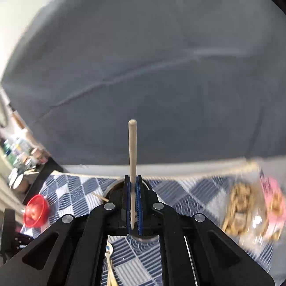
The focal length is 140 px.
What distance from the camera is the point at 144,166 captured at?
47.5cm

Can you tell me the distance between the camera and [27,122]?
49.1cm

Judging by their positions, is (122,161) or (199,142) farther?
(122,161)

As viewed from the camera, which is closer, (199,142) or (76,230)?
(76,230)

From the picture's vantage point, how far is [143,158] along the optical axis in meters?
0.45

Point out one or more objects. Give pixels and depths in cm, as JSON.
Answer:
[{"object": "dark sofa", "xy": [152, 76], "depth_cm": 25.3}]

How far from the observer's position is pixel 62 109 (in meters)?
0.37

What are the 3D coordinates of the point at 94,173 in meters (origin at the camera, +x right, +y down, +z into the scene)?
(-0.207, 0.132, 0.550)

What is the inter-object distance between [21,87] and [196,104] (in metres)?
0.62

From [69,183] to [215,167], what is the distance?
0.60 meters

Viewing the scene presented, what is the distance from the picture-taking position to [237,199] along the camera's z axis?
0.24 meters

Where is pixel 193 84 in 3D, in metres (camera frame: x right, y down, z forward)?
(0.104, -0.116, 0.241)

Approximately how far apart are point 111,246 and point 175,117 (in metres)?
0.38

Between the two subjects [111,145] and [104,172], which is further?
[104,172]

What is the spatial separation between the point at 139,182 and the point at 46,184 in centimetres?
72.3

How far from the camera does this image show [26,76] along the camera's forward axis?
302mm

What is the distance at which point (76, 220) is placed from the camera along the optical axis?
2.41 inches

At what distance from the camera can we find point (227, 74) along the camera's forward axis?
20.2cm
